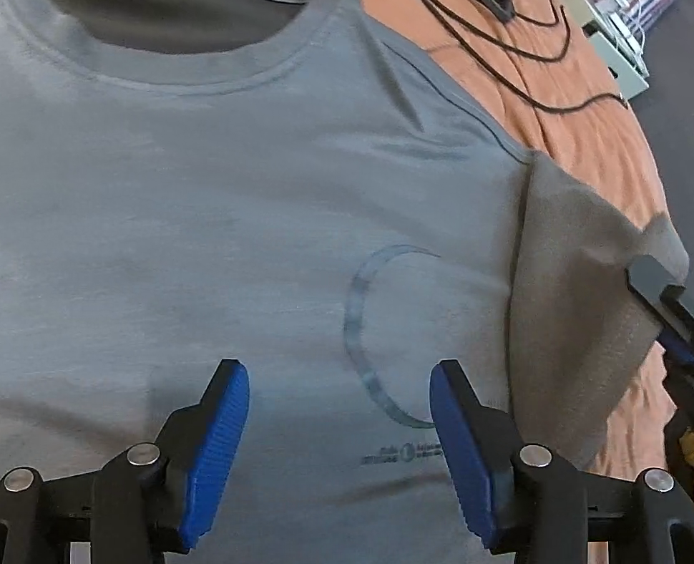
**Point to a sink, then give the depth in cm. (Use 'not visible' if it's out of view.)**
not visible

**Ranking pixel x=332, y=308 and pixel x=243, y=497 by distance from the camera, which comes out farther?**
pixel x=332, y=308

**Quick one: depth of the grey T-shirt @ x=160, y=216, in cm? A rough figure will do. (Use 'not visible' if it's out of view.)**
16

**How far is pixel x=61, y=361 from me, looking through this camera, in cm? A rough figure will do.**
13

